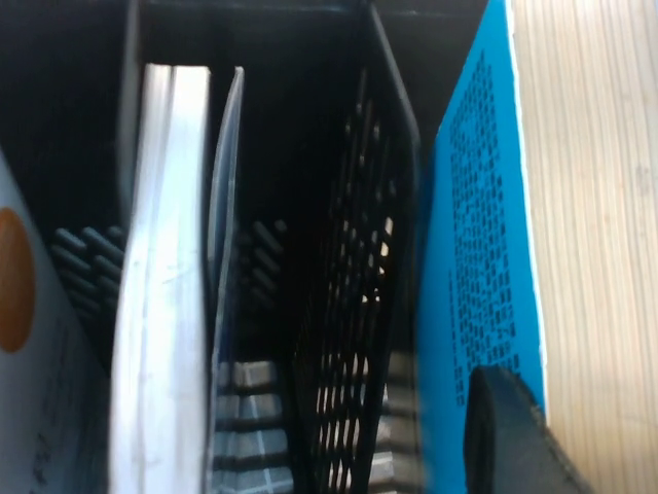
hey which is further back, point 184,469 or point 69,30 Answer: point 69,30
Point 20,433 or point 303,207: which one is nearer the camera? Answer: point 20,433
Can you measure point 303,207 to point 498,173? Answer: 17.5 cm
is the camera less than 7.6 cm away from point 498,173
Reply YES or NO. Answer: NO
